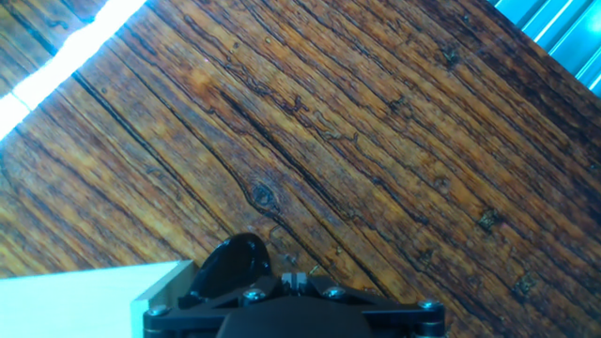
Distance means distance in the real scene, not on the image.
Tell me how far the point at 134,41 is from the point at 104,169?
0.434 ft

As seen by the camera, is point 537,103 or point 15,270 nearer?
point 15,270

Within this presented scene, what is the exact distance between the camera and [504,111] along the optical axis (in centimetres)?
45.2

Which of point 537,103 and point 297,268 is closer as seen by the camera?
point 297,268

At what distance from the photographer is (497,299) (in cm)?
43.7

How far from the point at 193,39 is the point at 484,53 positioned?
0.306m

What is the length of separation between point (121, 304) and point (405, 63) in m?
0.371

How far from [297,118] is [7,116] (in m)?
0.285

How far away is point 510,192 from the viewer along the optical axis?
44.6cm

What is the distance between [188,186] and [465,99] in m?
0.301

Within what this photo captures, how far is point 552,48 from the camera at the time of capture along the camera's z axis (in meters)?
0.464

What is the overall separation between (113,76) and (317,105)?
208mm

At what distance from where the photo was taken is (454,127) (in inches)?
17.62

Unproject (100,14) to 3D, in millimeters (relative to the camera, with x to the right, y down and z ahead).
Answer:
(-205, -152, 432)

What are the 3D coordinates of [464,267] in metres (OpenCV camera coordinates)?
(0.165, 0.104, 0.437)

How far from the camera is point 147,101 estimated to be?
0.429 meters

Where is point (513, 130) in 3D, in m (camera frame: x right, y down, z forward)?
(0.222, -0.037, 0.451)

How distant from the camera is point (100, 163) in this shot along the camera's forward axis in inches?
16.59

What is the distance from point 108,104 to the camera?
1.397 feet

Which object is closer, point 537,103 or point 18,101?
point 18,101

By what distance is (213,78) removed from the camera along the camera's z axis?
43.5 cm
